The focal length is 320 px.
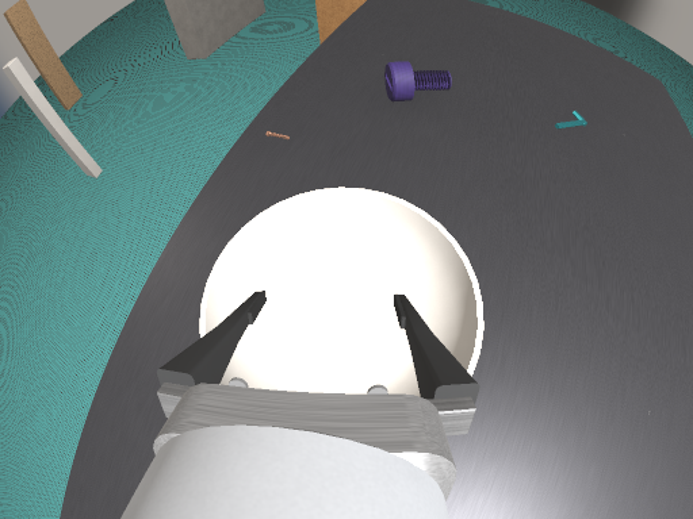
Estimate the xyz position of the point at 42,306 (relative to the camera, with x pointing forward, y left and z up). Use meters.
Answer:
(0.879, 1.207, -0.185)

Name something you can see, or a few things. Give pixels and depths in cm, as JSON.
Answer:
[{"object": "bolt", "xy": [408, 81], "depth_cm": 24.7}, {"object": "bowl", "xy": [343, 293], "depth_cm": 19.3}, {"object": "hex key", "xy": [573, 123], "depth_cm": 25.7}]

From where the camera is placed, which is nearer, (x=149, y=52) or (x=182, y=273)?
(x=182, y=273)

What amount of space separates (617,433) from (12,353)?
1.71 metres

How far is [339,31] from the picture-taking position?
35.4cm

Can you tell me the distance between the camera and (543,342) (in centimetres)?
17.5

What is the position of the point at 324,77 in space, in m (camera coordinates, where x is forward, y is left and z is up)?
(0.301, 0.023, 0.189)

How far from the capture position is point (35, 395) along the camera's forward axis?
723mm

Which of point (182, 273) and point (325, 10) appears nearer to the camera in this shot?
point (182, 273)

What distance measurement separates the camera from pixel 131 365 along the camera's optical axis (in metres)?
0.18

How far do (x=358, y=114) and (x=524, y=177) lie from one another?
154mm

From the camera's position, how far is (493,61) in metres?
0.32

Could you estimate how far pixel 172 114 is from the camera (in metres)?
1.28

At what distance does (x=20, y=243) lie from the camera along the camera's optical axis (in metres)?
1.03

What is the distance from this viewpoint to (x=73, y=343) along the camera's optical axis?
81.3cm

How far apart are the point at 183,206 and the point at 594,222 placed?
1.13m

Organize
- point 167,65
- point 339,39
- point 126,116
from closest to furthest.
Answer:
point 339,39
point 126,116
point 167,65

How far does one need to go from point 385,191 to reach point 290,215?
3.22 inches
